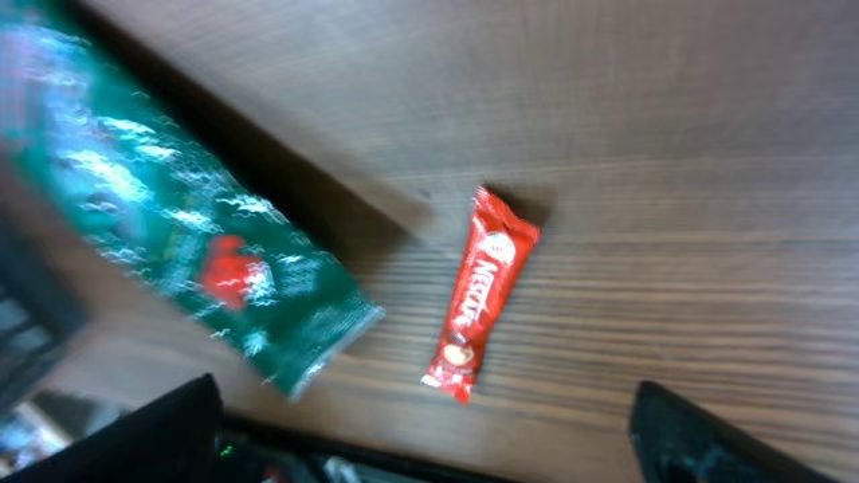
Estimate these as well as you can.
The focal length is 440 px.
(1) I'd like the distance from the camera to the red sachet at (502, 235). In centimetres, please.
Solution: 20.1 cm
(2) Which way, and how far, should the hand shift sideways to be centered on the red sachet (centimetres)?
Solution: right: 3.5 cm
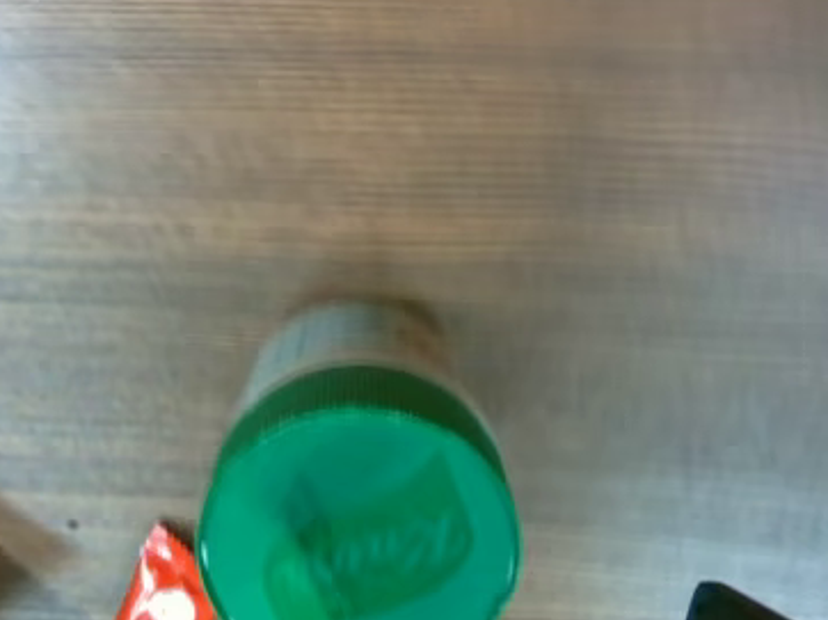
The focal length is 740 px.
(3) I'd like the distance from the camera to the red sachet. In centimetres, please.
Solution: 24.4 cm
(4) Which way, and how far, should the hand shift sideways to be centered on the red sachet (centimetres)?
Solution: left: 5.3 cm
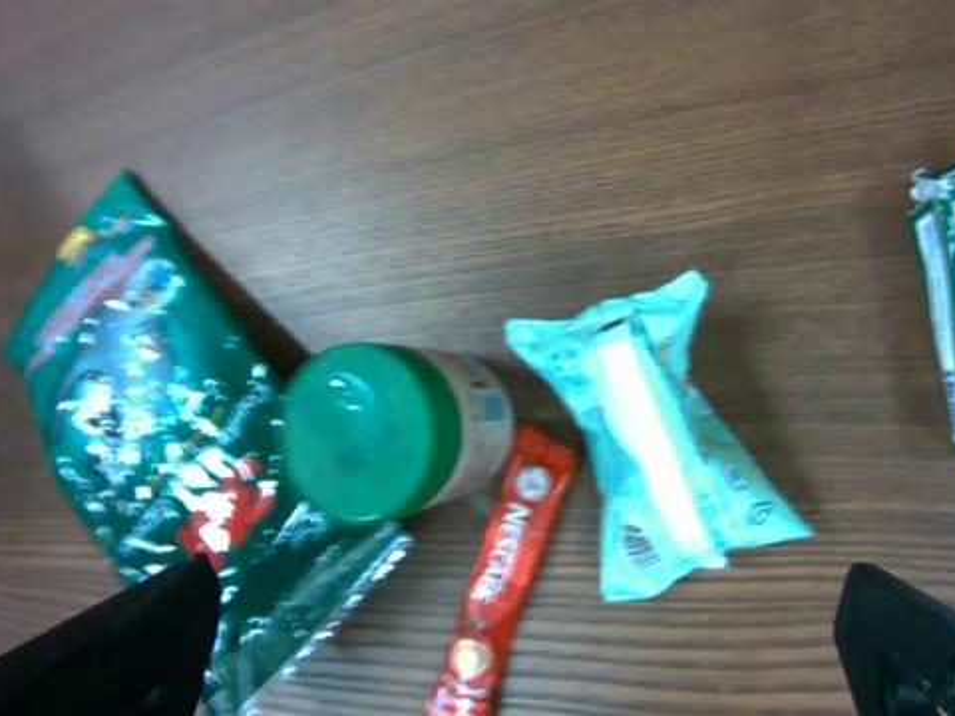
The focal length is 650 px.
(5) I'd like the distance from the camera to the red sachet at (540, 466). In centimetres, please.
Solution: 28.2 cm
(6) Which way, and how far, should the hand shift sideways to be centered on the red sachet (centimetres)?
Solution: right: 0.4 cm
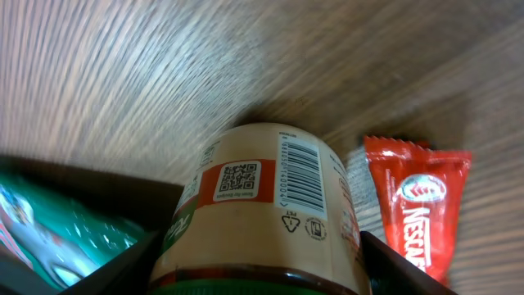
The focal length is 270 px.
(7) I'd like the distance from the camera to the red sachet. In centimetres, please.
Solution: 9.7 cm
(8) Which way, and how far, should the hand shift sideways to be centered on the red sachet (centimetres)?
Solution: right: 5.9 cm
